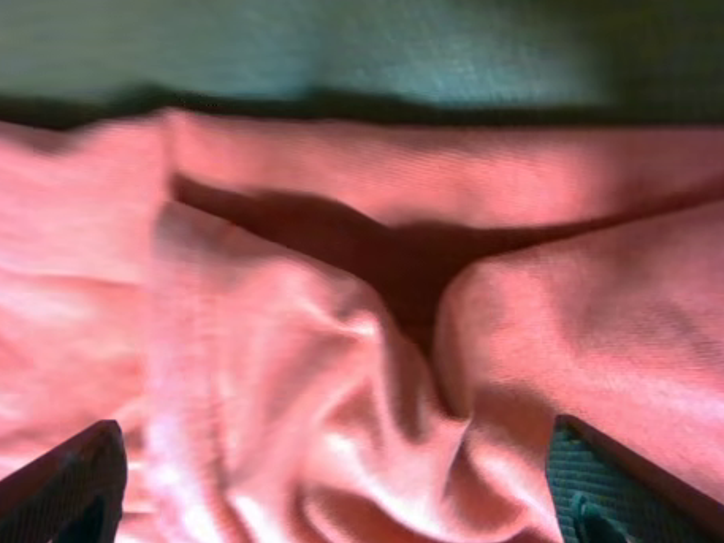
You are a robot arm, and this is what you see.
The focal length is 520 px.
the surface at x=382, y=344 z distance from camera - 11.9 centimeters
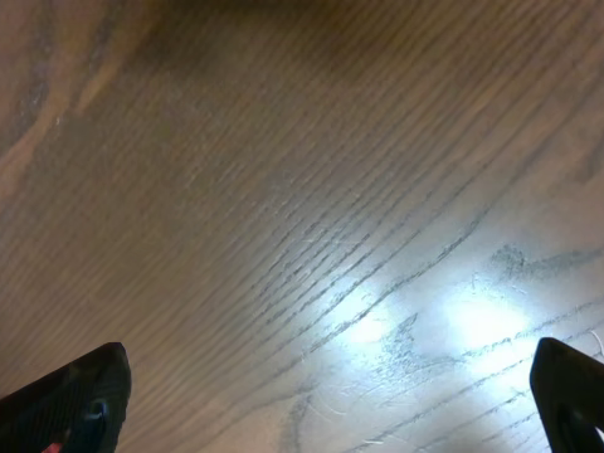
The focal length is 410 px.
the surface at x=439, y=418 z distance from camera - 22.3 centimeters
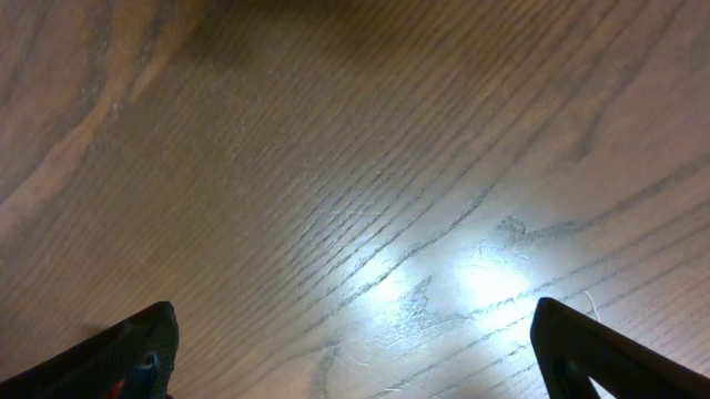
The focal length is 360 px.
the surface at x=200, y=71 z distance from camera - 17.9 centimeters
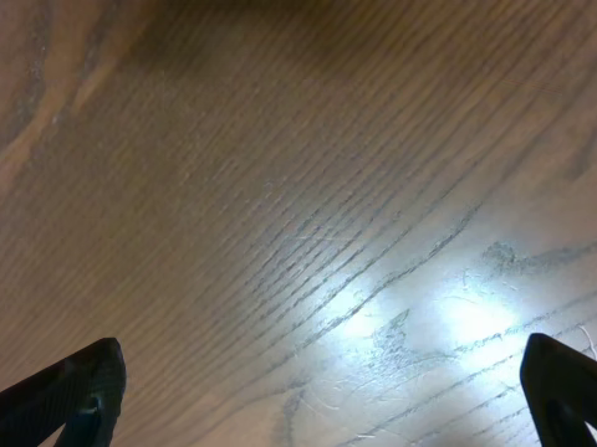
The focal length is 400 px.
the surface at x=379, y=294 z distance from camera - 20.4 centimeters
